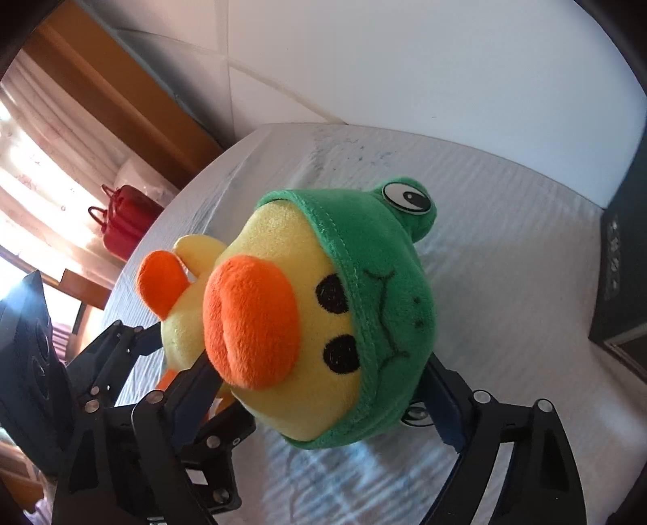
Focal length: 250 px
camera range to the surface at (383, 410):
7.2 cm
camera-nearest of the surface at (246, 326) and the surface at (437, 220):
the surface at (246, 326)
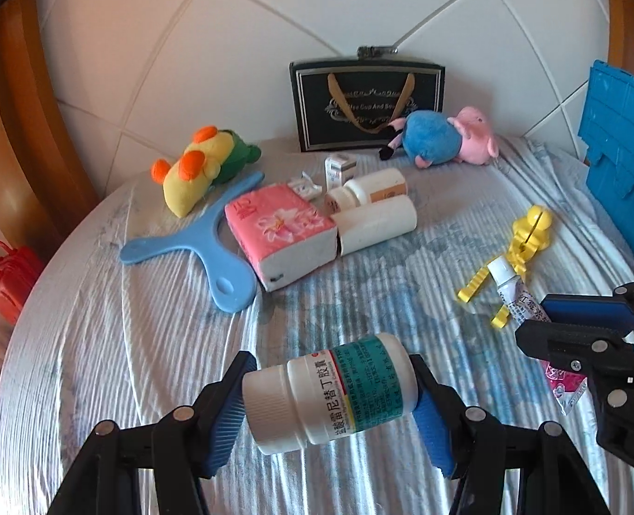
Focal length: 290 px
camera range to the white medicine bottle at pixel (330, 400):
8.1 cm
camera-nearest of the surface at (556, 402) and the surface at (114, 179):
the surface at (556, 402)
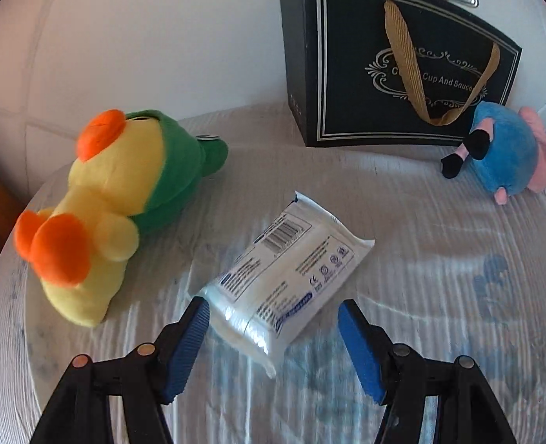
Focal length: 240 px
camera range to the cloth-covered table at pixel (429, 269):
15.2 cm
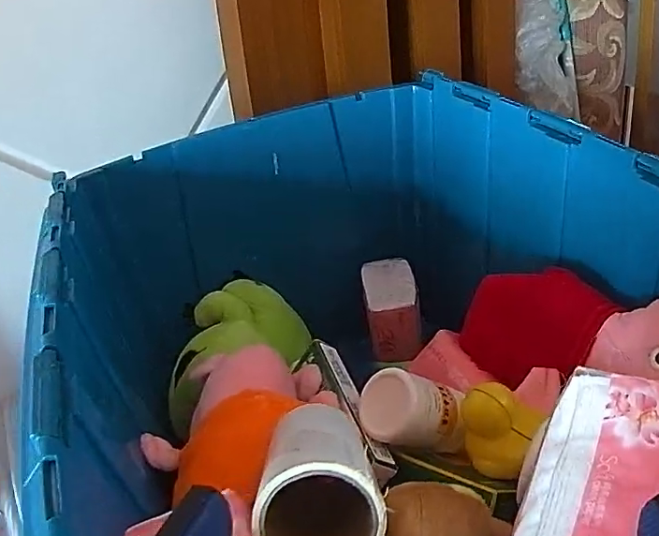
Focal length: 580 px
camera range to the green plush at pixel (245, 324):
49.3 cm
